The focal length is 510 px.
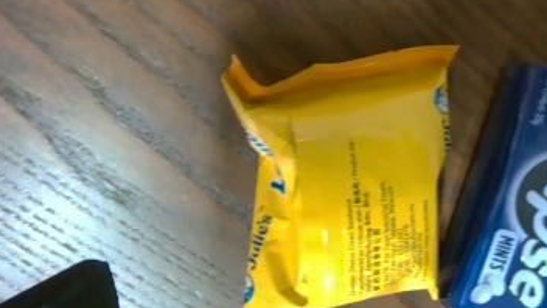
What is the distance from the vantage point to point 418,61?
13.3 centimetres

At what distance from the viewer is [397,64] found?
0.133m

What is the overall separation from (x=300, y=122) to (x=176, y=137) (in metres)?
0.045

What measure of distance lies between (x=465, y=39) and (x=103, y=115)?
111 mm

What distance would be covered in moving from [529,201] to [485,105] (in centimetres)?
3.5

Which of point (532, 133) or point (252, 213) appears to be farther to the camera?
point (252, 213)

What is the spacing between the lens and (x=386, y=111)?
0.415ft

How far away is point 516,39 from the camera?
0.151 meters

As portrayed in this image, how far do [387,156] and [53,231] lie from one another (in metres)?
0.100

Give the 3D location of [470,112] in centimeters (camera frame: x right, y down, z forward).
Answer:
(6.3, -1.3, 15.5)

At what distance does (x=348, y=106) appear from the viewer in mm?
127

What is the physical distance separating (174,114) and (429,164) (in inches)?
2.94

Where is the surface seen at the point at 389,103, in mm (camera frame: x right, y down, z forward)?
(30, -13, 127)

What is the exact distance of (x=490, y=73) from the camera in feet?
0.501

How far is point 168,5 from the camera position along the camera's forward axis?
0.482 feet

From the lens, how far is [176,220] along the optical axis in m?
0.159

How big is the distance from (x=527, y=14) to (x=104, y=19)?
12.9cm

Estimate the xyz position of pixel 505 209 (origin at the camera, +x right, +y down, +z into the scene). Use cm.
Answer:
(6.6, 1.6, 13.7)

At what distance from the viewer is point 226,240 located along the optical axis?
0.160 metres

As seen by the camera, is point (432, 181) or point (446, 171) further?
point (446, 171)
